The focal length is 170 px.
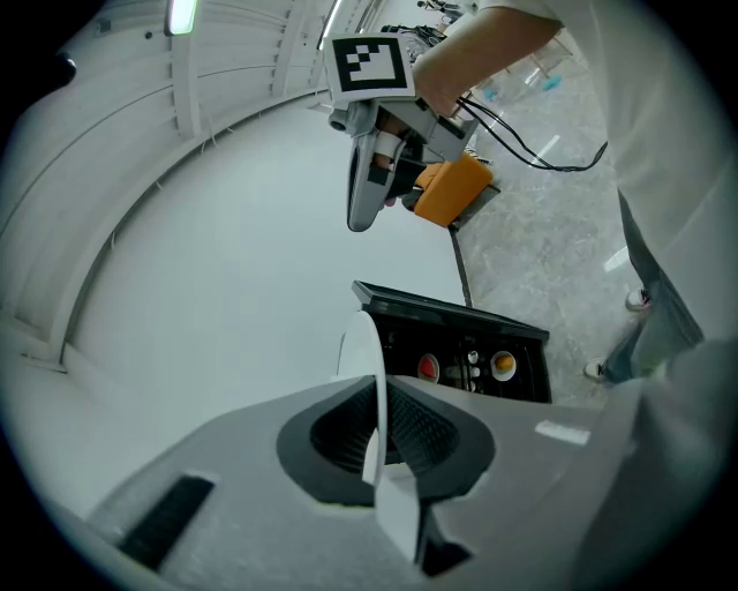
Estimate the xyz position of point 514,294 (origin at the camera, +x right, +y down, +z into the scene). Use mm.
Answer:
(985, 16, 1002)

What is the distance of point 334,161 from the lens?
1.501 m

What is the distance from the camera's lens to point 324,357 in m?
0.782

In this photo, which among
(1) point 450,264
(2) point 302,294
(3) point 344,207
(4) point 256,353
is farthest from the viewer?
(1) point 450,264

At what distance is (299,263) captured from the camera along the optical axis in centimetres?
92.9

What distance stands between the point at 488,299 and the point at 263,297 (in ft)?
4.964

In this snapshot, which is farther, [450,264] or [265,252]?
[450,264]

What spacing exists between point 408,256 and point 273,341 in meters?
1.031

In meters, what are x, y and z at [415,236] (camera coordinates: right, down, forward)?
(0.369, -0.477, 1.403)

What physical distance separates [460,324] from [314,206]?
46.92 inches

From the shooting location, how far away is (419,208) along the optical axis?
58.29 inches

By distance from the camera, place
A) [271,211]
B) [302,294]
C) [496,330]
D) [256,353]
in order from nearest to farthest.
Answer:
[496,330]
[256,353]
[302,294]
[271,211]

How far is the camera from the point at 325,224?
1.109 meters

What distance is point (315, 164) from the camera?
1372 mm

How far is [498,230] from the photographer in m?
1.192

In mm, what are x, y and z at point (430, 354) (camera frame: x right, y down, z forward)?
(243, 258, 676)

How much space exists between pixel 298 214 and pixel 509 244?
154.3 cm

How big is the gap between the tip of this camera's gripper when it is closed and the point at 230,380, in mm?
848

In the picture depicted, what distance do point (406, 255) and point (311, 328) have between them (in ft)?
2.753

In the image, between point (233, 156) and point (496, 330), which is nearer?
point (496, 330)

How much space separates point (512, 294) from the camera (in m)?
1.019

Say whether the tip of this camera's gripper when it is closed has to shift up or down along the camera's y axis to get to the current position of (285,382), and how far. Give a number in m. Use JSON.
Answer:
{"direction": "down", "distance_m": 0.345}

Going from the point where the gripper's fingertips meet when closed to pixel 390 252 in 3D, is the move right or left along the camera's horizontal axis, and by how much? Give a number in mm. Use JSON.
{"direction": "right", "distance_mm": 123}

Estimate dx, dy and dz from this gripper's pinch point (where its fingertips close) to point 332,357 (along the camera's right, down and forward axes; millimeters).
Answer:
(-197, 258, 686)

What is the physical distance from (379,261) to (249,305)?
807 mm

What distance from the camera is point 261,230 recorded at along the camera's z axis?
0.923 meters

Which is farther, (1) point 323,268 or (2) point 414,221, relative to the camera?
(2) point 414,221
